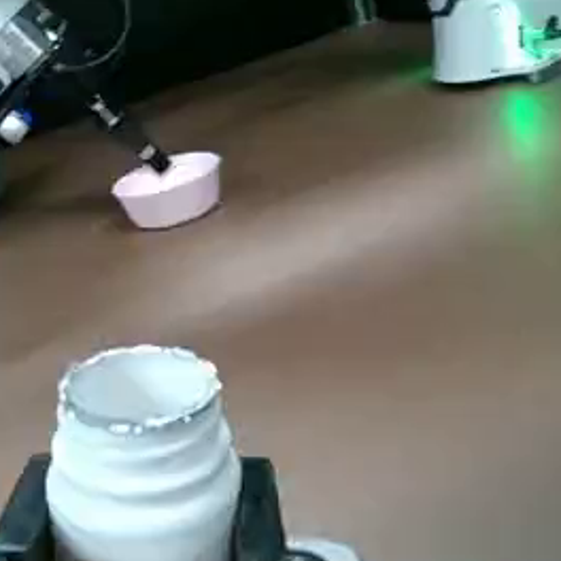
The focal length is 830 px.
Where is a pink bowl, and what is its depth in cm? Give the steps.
Location: (166, 198)
Edges: (123, 209), (217, 175)
Size in the image = sqrt((217 - 123)**2 + (209 - 175)**2) = 100 px
True size ~ 10.7 cm
Depth = focal length * true size / size in the image = 830 * 10.7 / 100 = 88.8 cm
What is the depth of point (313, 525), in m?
0.410
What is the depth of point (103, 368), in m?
0.137
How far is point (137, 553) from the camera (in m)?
0.123
